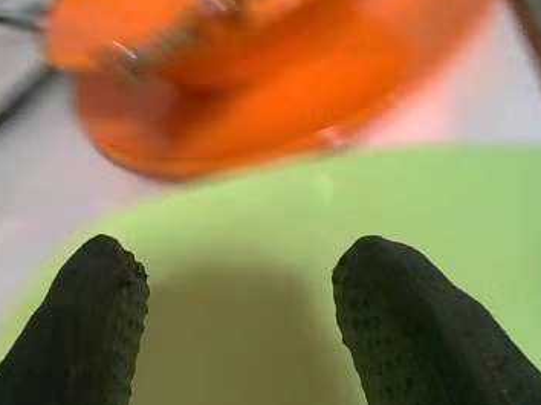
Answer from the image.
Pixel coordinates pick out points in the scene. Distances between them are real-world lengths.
dist pixel (178, 138) to pixel (450, 103) - 0.118 m
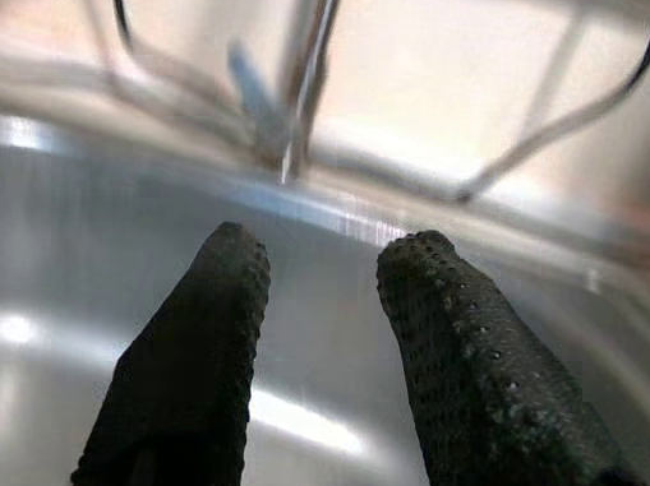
dist pixel (256, 172) to pixel (74, 100) - 0.155 m
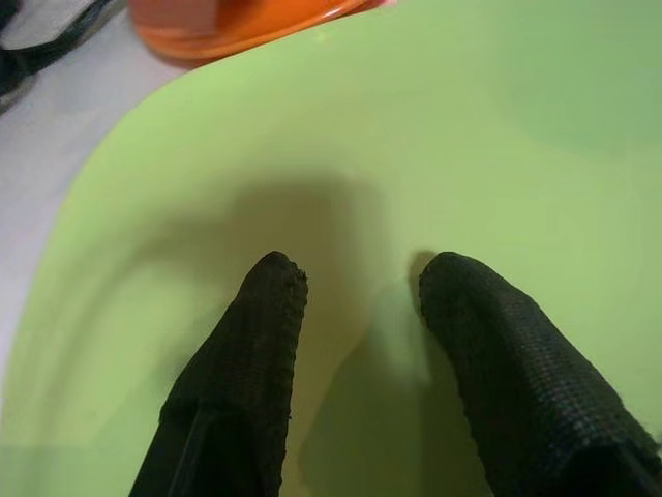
dist pixel (102, 286) to pixel (42, 458) - 0.051 m
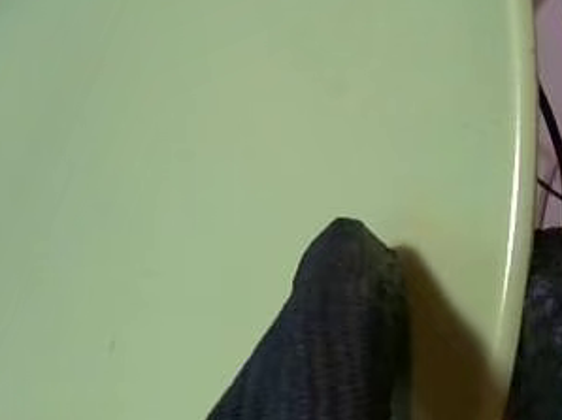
dist pixel (336, 255) to pixel (183, 164) - 0.074 m
